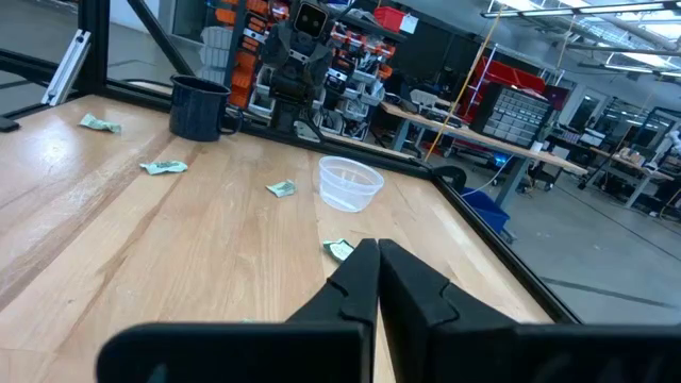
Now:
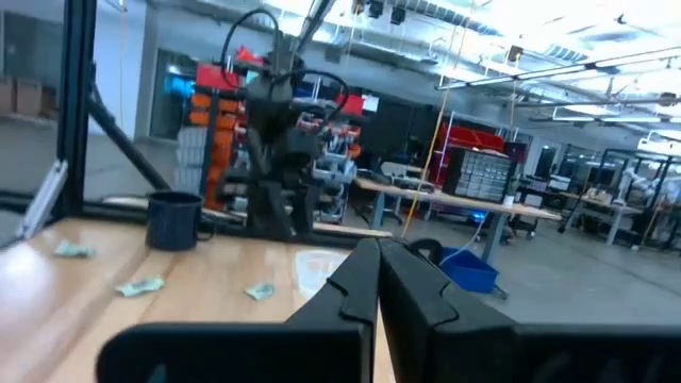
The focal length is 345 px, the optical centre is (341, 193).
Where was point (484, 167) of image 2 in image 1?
[519, 108]
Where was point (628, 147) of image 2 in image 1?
[679, 108]
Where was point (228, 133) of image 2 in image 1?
[255, 36]
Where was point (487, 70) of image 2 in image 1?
[545, 0]
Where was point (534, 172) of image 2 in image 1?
[569, 123]
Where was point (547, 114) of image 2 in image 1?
[600, 60]
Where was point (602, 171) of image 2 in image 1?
[643, 131]
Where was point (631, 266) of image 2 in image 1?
[645, 231]
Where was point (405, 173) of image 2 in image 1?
[434, 105]
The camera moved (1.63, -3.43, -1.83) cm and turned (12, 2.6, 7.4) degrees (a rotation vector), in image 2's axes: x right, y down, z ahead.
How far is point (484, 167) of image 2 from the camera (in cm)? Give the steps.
Match in image 1: (519, 108)
Lens distortion: small
Corrected for the turn = (519, 108) rotated by (-12, -2.6, -7.4) degrees = (487, 163)
Parallax in y = 163 − 167 = -4 px, too small to triangulate
Depth by eye ≈ 268.6 cm
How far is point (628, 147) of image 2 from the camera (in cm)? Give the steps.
Match in image 1: (679, 108)
Lens distortion: small
Corrected for the turn = (679, 108) rotated by (-12, -2.6, -7.4) degrees = (629, 145)
Parallax in y = 145 − 147 = -2 px, too small to triangulate
Depth by eye ≈ 527.2 cm
